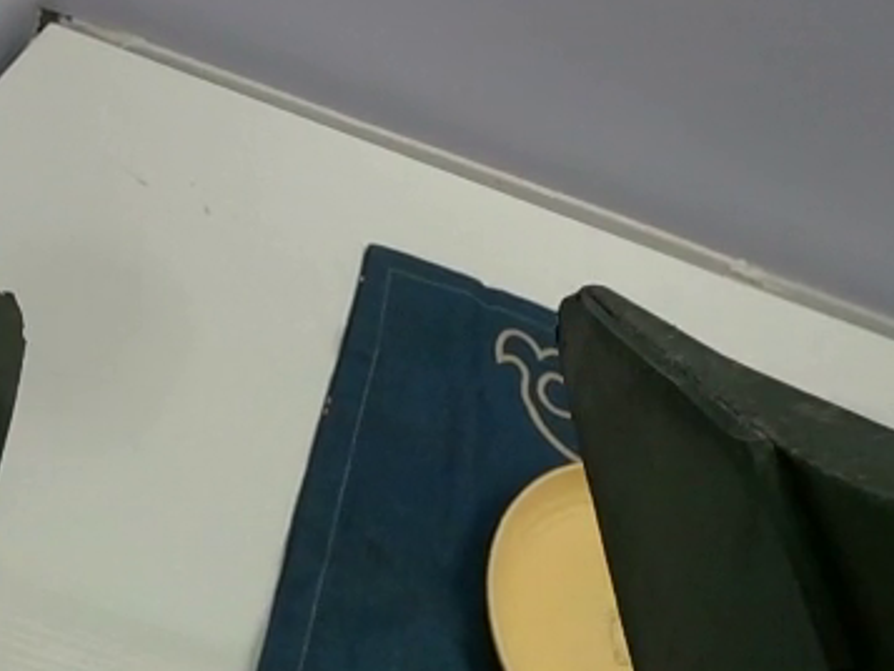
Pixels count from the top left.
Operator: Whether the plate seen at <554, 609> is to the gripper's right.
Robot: Yes
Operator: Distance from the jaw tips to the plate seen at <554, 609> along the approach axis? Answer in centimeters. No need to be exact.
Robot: ~8 centimeters
